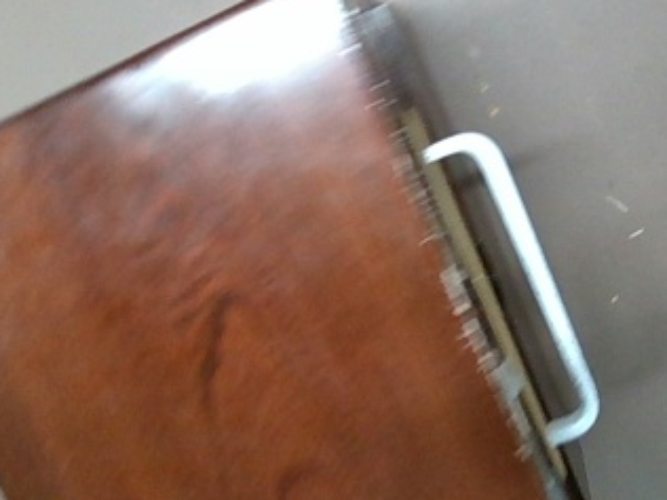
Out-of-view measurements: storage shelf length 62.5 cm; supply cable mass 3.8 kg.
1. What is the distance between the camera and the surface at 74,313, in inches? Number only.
15.5
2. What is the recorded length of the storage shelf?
62.5 cm
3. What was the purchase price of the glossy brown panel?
The purchase price of the panel cannot be determined from the photograph.
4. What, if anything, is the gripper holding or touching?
No gripper is visible.
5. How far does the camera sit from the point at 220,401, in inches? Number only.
15.2
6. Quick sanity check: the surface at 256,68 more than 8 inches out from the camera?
Yes.
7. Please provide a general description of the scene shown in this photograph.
A glossy reddish-brown panel with a wood-like appearance fills much of the left side of the view, with a bright reflection near its top. A pale, bent handle is attached along its right edge, which looks rough. A plain greyish surface with a few small light-coloured flecks lies beyond it, and the image is somewhat blurred.
